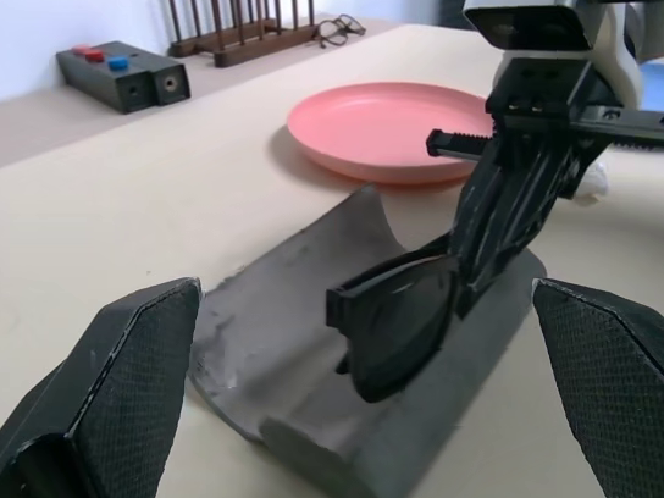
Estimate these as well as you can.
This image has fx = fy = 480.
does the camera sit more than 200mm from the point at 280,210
yes
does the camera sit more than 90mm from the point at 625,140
yes
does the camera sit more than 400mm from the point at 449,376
no
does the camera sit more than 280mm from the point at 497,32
no
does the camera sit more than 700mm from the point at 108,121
no
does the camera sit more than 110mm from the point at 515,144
yes
